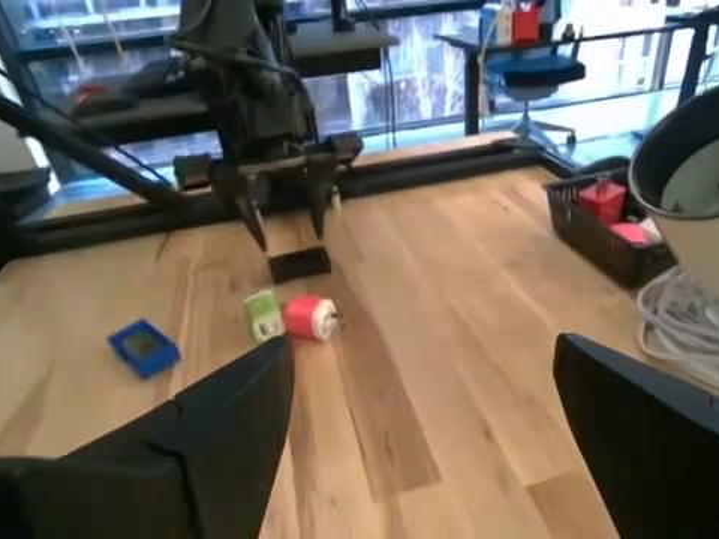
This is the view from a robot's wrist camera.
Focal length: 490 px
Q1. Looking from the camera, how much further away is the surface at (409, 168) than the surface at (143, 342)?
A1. 29.1 centimetres

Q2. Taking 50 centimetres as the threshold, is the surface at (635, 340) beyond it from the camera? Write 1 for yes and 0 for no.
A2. 0

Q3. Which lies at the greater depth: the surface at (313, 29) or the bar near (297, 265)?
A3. the surface at (313, 29)

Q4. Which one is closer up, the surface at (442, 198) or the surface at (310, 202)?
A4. the surface at (310, 202)

